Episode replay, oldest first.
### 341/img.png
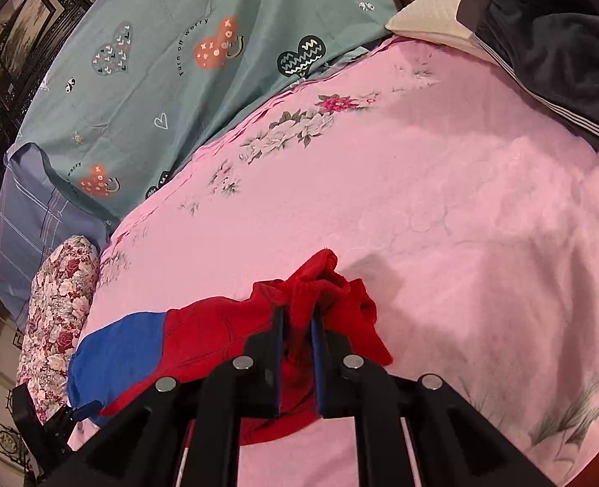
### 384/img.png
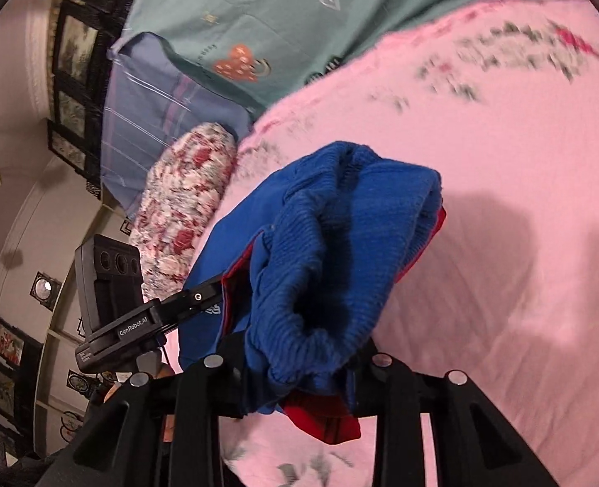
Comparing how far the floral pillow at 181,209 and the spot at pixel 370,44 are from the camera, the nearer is the spot at pixel 370,44.
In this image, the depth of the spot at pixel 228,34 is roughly 510 mm.
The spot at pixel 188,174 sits 722 mm from the camera.
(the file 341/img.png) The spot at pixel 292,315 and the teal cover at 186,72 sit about 717 mm from each other.
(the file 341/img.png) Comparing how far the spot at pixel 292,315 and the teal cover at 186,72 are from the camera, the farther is the teal cover at 186,72.
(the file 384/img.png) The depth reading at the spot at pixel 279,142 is 596 mm.
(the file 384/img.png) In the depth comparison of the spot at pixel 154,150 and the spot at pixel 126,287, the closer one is the spot at pixel 126,287.
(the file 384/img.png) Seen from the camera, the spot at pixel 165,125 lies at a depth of 864 mm.
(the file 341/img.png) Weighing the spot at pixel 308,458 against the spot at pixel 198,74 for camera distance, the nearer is the spot at pixel 308,458.
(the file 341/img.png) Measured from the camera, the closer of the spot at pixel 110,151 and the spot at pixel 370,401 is the spot at pixel 370,401.
